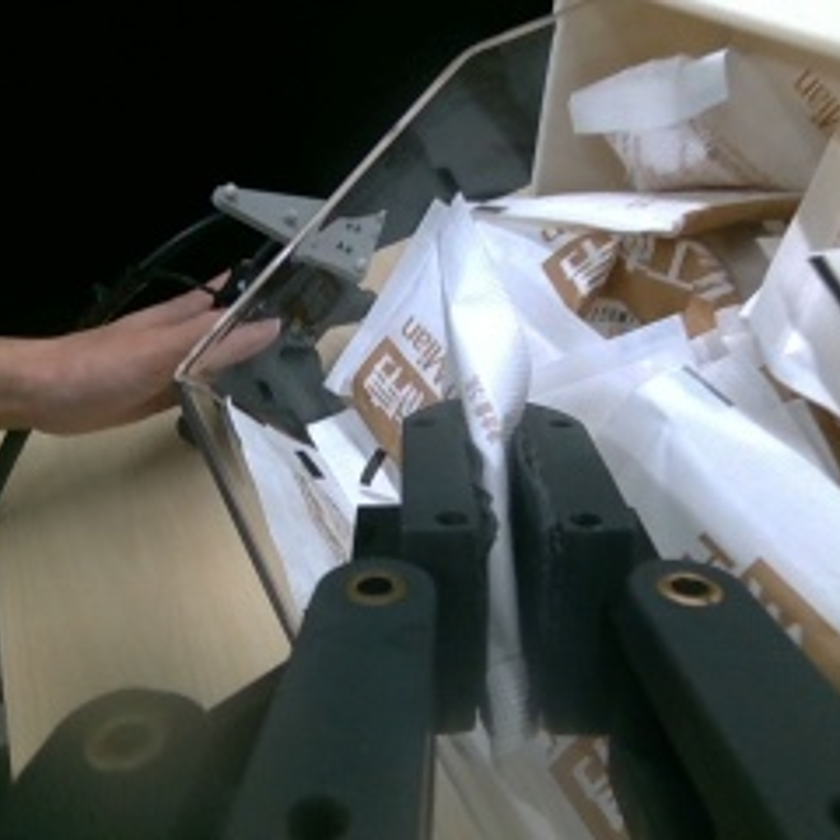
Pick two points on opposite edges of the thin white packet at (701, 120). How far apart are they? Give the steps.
True size: about 4.7 cm
Edges: (575, 120), (803, 120)
Size in pixels = 803 - 575 = 228 px
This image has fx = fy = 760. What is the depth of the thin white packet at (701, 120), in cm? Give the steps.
Depth = focal length * true size / size in pixels = 760 * 4.7 / 228 = 15.7 cm
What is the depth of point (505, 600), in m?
0.09
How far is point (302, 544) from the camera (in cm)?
13.5
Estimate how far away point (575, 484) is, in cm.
8.4
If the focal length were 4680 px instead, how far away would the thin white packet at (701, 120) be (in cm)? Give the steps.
Depth = focal length * true size / size in pixels = 4680 * 4.7 / 228 = 96.5 cm
